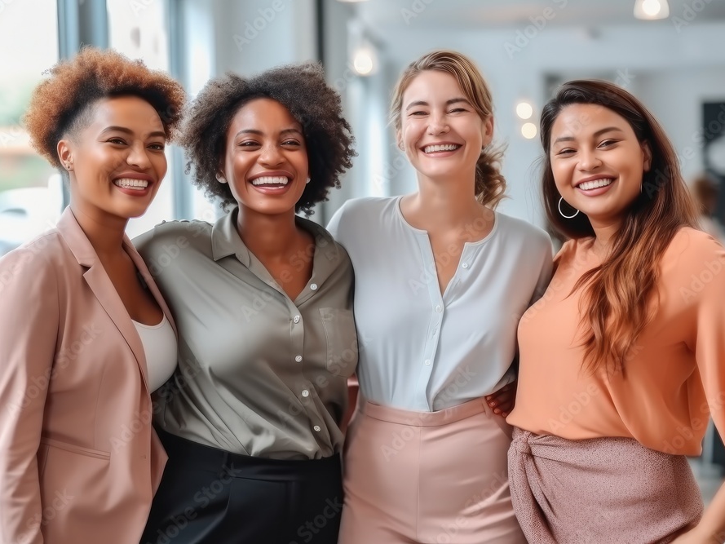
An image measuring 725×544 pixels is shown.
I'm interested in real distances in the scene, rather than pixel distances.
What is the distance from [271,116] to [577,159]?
80cm

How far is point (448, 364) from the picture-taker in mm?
2035

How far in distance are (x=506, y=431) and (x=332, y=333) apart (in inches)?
20.8

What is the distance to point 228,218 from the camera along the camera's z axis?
2.13m

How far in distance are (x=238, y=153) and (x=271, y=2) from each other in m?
2.78

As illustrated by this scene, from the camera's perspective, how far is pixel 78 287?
67.8 inches

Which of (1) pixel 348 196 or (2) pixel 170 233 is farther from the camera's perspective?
(1) pixel 348 196

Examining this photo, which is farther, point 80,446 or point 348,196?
point 348,196

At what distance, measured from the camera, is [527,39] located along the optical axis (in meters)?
7.08

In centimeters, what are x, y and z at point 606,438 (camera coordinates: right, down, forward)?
(57, 39, 184)

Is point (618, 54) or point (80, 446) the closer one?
point (80, 446)

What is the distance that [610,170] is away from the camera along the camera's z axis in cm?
192

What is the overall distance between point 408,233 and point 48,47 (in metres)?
1.72

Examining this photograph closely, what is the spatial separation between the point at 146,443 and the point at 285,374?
37cm

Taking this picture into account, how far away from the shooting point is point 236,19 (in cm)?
445

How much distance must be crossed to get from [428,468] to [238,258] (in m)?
0.73

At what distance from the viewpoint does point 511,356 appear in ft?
6.82

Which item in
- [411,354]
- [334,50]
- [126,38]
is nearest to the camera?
[411,354]

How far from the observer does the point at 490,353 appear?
2.05 m

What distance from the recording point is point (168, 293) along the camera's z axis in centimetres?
203

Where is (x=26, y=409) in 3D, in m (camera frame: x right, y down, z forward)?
(-0.68, 0.28, 1.58)

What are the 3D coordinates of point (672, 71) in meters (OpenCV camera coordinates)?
(2.75, -1.78, 6.96)

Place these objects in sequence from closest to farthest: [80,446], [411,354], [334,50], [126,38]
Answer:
[80,446] < [411,354] < [126,38] < [334,50]
